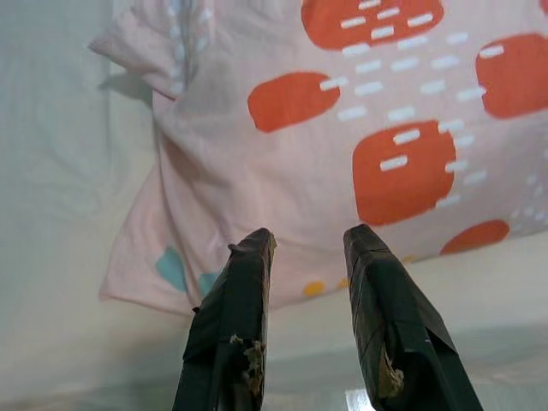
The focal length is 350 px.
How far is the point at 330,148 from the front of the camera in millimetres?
216

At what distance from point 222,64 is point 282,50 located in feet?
0.155

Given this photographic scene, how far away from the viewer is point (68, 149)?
39.9cm

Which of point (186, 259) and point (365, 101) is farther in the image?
point (186, 259)

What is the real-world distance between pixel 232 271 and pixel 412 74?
19.9 centimetres

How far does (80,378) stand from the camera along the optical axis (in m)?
0.286

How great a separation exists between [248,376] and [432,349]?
34 millimetres

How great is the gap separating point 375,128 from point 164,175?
0.177 meters

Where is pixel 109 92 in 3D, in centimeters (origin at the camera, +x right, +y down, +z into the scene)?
(-20.9, -13.8, 43.5)

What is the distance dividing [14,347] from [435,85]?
0.391 meters

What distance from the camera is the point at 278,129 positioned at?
224 mm

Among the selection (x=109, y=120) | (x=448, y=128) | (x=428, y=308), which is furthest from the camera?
(x=109, y=120)

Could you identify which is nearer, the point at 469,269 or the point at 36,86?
the point at 469,269

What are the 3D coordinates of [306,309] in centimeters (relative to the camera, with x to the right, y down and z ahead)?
(2.5, 8.8, 28.3)

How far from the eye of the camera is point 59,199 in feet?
1.205

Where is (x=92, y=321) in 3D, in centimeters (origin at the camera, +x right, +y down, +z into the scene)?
(-16.1, 10.5, 30.3)

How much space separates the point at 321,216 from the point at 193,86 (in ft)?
0.484

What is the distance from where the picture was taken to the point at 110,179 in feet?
1.220

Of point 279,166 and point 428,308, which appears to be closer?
point 428,308

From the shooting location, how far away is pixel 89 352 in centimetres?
29.2

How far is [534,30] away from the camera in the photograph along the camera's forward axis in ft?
0.747

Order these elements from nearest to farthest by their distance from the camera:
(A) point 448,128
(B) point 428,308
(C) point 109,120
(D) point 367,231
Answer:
(B) point 428,308 → (D) point 367,231 → (A) point 448,128 → (C) point 109,120

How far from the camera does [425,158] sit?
0.214 m
